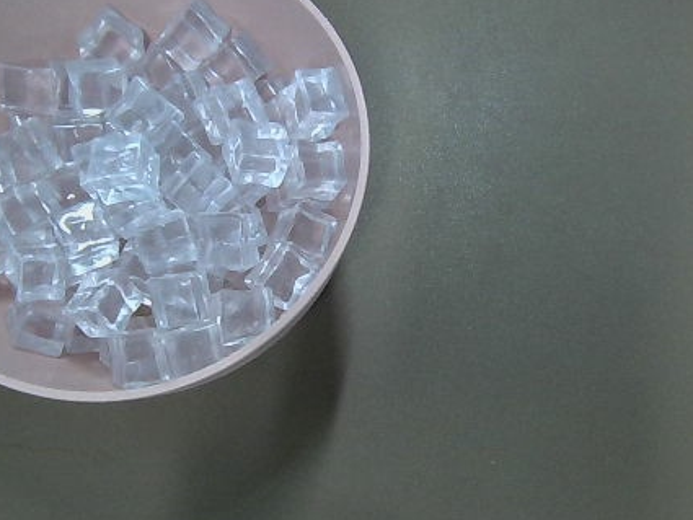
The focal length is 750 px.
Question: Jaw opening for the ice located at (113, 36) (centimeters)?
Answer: Looks like 2.7 centimeters.

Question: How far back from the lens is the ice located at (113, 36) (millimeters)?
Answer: 351 millimeters from the camera.

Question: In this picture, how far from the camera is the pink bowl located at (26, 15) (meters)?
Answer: Its depth is about 0.336 meters.

